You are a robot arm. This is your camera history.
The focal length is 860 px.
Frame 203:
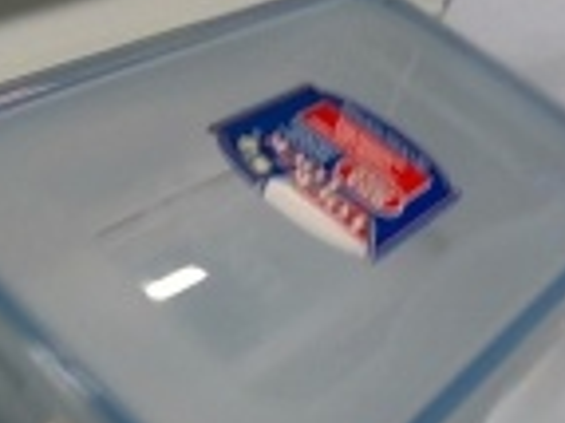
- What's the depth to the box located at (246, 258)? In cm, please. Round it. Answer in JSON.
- {"value_cm": 18}
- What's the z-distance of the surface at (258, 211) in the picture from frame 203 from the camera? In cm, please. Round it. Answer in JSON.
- {"value_cm": 19}
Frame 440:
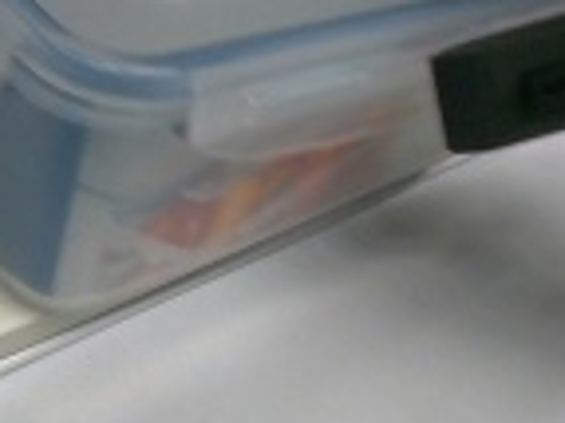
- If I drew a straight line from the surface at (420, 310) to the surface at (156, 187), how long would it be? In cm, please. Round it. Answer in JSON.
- {"value_cm": 11}
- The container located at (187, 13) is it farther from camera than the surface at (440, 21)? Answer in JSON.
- {"value": false}
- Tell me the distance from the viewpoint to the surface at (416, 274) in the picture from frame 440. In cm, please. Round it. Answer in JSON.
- {"value_cm": 27}
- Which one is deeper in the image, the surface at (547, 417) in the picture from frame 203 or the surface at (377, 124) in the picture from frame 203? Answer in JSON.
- {"value": "surface at (547, 417) in the picture from frame 203"}
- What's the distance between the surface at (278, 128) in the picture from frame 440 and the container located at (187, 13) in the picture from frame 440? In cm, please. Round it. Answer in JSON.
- {"value_cm": 3}
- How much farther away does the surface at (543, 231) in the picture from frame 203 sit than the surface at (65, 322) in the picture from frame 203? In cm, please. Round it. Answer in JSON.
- {"value_cm": 7}
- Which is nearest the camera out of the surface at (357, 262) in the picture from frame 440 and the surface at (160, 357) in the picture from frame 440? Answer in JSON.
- {"value": "surface at (160, 357) in the picture from frame 440"}
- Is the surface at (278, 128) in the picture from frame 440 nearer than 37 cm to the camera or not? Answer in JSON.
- {"value": true}
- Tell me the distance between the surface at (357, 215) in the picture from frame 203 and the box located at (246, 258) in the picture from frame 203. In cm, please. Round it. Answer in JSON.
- {"value_cm": 3}
